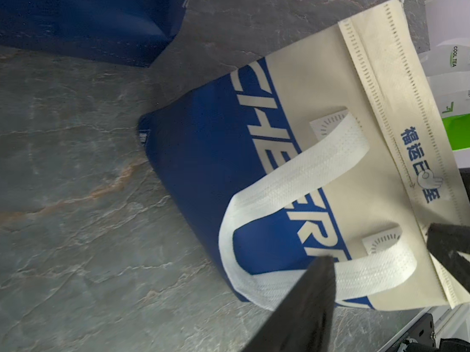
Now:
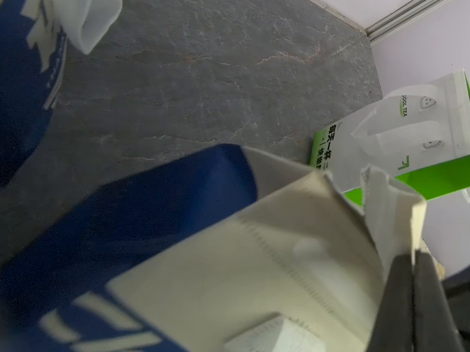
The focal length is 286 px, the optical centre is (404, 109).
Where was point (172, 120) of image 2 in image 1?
[256, 40]
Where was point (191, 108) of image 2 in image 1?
[270, 33]
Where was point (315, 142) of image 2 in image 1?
hidden
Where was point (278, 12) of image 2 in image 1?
out of view
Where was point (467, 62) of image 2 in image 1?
out of view
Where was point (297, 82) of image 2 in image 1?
hidden
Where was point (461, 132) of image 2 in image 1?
out of view
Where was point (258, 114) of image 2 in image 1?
hidden
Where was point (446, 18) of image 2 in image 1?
out of view
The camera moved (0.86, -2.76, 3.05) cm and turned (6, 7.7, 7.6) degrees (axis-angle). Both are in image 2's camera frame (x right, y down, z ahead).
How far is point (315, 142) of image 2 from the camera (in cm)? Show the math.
Match in image 1: hidden, so can't triangulate
Depth ≈ 45.9 cm
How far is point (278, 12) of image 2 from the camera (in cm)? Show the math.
Match in image 1: out of view, so can't triangulate
Depth ≈ 51.7 cm
